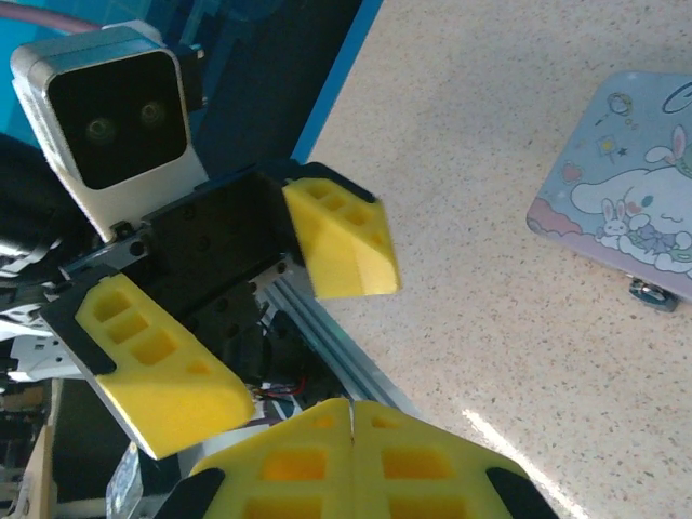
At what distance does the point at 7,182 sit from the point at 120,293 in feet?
0.34

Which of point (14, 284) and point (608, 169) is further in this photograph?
point (608, 169)

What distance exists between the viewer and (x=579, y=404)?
13.21 inches

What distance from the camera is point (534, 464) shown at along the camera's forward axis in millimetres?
349

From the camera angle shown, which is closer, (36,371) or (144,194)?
(144,194)

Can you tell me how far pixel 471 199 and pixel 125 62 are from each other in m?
0.39

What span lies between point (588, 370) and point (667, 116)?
0.633 ft

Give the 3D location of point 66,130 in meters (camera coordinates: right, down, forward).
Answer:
(-0.087, -0.042, 0.130)

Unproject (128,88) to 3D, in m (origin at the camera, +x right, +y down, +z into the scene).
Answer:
(-0.071, -0.057, 0.136)

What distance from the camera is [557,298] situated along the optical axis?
14.51 inches

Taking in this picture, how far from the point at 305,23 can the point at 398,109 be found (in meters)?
0.28

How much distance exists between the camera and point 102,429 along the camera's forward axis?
6.625ft

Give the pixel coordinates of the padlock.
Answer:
[653,292]

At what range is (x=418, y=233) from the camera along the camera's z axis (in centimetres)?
50.9

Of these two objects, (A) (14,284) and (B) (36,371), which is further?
(B) (36,371)

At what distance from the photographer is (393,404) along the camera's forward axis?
0.47m

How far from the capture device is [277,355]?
1.870 ft

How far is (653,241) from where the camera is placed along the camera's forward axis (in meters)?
0.26
